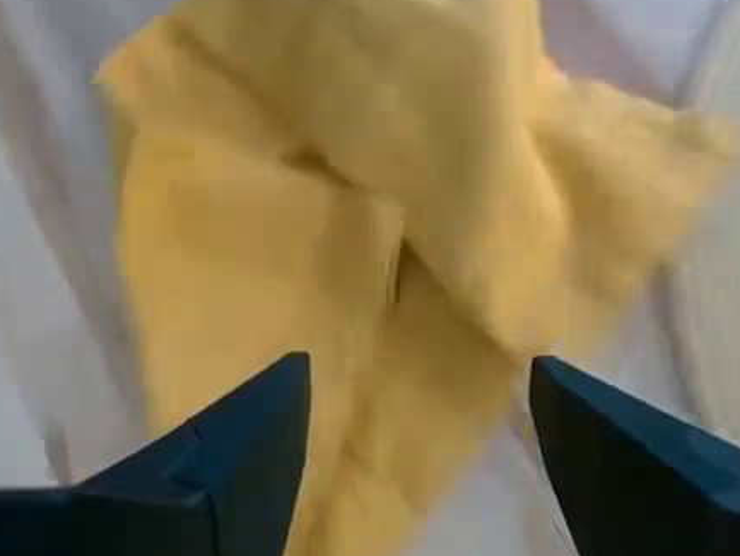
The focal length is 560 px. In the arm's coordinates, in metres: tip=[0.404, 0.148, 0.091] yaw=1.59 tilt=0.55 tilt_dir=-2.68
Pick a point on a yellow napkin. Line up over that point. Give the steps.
Yellow napkin: at (409, 204)
Where the gripper would land: (466, 369)
Error right in the picture ≈ -0.019 m
Error up in the picture ≈ 0.059 m
Picture right, in the arm's axes = (cos(yaw), sin(yaw)) = (cos(1.59), sin(1.59)) = (-0.019, 1.000)
Picture up, in the arm's axes = (-sin(yaw), cos(yaw)) = (-1.000, -0.019)
Move = error right * picture right + error up * picture up = -0.019 * (-0.019, 1.000) + 0.059 * (-1.000, -0.019) = (-0.059, -0.020) m
Target = tip + move = (0.404, 0.148) + (-0.059, -0.020) = (0.345, 0.128) m
Distance to move = sqrt((-0.059)^2 + (-0.020)^2) = 0.062 m
Lined up to begin with (within 0.02 m)? 0.062 >= 0.02, so no
